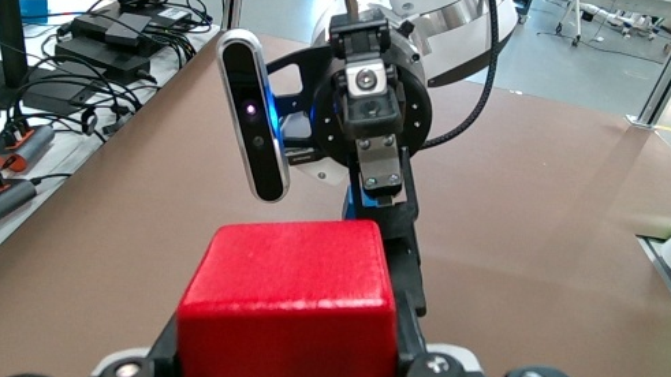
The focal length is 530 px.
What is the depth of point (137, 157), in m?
0.862
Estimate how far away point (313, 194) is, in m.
0.864
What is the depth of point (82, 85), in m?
0.994
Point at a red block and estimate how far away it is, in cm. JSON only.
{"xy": [289, 312], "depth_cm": 12.0}
